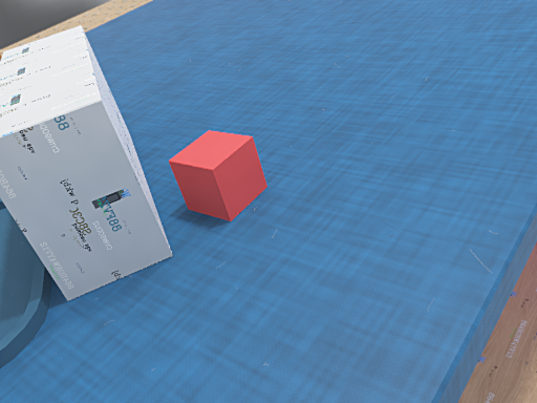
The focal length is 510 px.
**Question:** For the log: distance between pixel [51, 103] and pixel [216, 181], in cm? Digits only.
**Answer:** 11.1

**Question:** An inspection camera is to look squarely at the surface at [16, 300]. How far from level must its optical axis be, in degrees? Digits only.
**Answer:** 90

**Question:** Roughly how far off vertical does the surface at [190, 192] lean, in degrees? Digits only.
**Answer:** 0

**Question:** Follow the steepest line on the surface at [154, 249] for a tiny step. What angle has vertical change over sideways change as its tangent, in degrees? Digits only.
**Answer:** 90

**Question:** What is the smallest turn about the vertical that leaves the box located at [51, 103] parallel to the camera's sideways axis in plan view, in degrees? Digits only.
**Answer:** 69

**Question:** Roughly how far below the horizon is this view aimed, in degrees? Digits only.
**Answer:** 33

